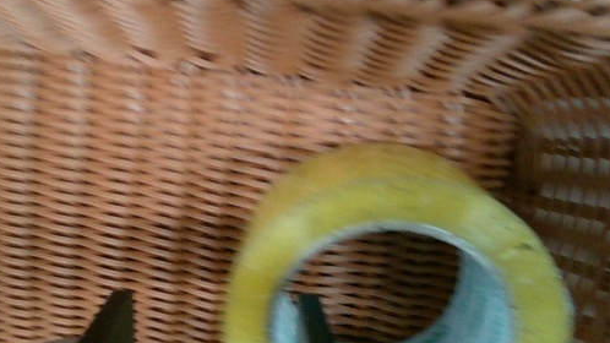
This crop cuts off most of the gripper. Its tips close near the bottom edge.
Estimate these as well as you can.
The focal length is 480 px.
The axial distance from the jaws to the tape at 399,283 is 4.7 cm.
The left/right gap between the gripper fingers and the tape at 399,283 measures 8.0 cm to the right.
